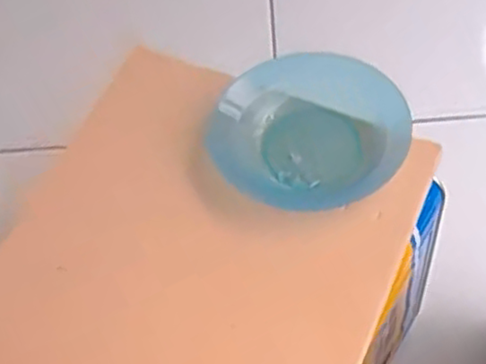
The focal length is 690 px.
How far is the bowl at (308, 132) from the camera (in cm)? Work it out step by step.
Edges: (204, 132), (412, 131)
Real size ≈ 14.0 cm
Size in the image = √((412 - 204)² + (132 - 131)²) = 208 px
Depth = focal length × real size / size in the image = 690 × 14.0 / 208 = 46.4 cm
